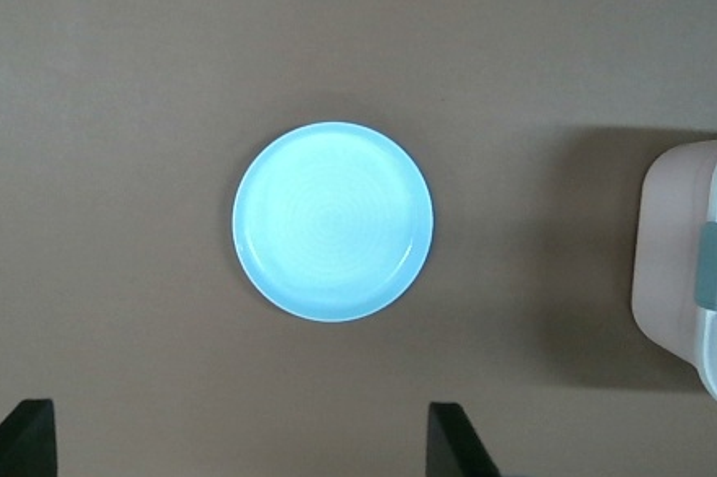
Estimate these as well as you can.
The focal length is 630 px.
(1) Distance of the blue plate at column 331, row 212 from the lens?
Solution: 59.9 centimetres
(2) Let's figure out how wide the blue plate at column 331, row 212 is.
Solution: 18.5 centimetres
